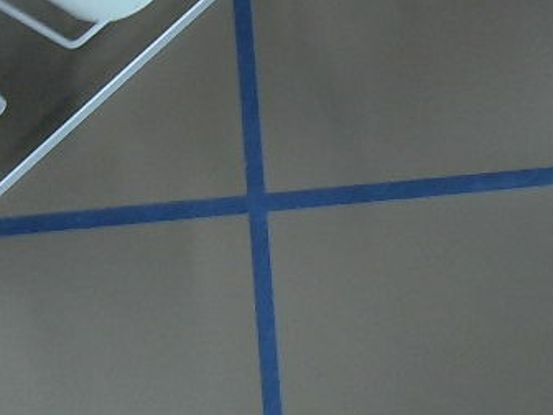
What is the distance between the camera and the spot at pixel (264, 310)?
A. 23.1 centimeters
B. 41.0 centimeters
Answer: B
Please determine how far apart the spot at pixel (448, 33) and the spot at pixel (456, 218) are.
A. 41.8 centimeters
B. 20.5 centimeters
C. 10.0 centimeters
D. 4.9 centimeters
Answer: C
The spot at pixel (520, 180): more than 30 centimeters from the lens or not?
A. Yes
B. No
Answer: A
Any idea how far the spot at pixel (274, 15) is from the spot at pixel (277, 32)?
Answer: 0.9 centimeters.
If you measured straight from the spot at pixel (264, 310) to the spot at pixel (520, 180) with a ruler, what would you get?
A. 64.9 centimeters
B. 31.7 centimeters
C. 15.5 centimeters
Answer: C
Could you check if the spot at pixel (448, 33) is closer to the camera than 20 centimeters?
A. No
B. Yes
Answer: A
